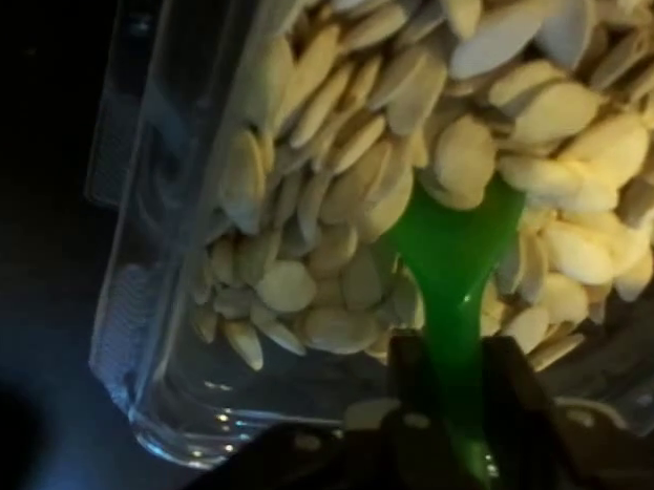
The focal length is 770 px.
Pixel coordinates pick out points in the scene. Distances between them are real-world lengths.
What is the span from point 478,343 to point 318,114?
5.7cm

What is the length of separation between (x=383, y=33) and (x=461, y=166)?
0.101 ft

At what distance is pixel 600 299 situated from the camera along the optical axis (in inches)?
7.09

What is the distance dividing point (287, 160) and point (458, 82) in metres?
0.034

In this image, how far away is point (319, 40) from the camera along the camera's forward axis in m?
0.132

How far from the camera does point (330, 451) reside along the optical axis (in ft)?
0.381

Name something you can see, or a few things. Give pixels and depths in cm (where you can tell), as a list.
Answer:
- clear tub (130, 335)
- spoon (450, 274): 15.4 cm
- seeds (588, 148): 14.9 cm

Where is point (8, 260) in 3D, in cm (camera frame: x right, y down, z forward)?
(-9.1, 0.5, 22.0)

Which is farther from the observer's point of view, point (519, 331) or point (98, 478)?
point (98, 478)

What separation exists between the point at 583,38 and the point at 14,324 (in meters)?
0.185

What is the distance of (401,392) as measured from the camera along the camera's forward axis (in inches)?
5.73

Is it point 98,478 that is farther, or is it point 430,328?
point 98,478

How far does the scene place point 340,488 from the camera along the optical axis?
117 millimetres

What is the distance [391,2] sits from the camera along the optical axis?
13.1cm

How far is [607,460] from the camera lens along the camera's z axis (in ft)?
0.373

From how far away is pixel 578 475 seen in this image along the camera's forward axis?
4.20 inches

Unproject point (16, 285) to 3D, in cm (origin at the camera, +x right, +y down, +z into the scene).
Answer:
(-9.2, 1.2, 22.7)

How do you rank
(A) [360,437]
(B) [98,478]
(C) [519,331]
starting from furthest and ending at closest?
(B) [98,478], (C) [519,331], (A) [360,437]
